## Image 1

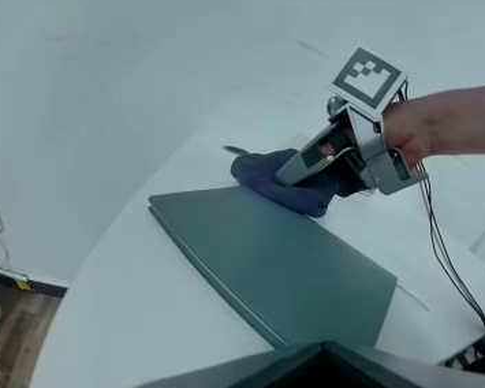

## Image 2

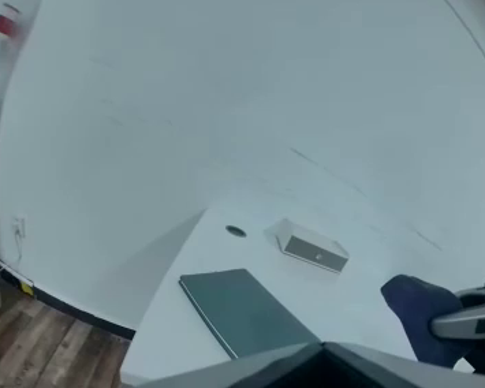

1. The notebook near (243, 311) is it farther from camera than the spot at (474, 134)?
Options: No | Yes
No
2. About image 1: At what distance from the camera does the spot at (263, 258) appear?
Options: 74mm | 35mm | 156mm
156mm
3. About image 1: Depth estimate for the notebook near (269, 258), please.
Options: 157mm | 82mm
157mm
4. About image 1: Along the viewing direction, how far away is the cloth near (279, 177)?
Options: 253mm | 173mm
253mm
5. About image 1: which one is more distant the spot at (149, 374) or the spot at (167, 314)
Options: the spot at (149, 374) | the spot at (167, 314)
the spot at (167, 314)
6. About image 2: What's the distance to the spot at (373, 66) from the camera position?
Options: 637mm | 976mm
637mm
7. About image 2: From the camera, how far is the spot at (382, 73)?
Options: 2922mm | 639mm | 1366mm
639mm
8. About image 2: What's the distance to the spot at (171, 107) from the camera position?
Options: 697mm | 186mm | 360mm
697mm
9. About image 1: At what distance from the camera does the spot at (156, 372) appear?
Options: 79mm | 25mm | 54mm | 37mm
79mm
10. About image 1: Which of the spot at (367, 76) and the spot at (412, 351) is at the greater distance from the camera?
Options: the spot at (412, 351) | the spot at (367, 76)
the spot at (367, 76)
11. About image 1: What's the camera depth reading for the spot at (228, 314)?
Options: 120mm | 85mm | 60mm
120mm
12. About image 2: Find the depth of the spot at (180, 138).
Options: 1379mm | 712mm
712mm
